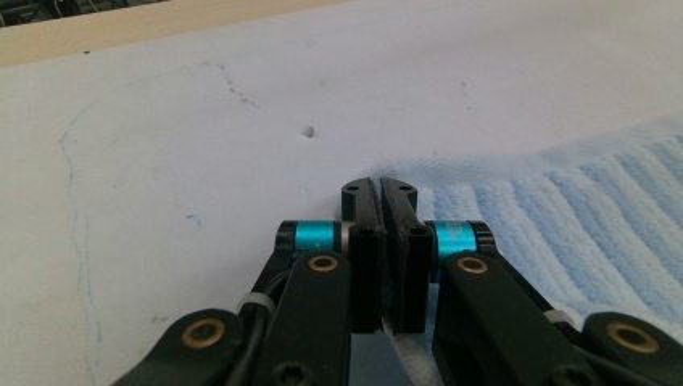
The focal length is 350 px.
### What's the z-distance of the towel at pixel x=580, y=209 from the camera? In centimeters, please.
13.9 centimetres.

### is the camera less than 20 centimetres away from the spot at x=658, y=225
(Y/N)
Y.

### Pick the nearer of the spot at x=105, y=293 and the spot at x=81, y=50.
The spot at x=105, y=293.

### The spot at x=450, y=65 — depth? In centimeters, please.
18.7 centimetres.

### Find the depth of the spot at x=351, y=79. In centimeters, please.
17.5 centimetres.

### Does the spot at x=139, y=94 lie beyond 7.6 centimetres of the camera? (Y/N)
Y.

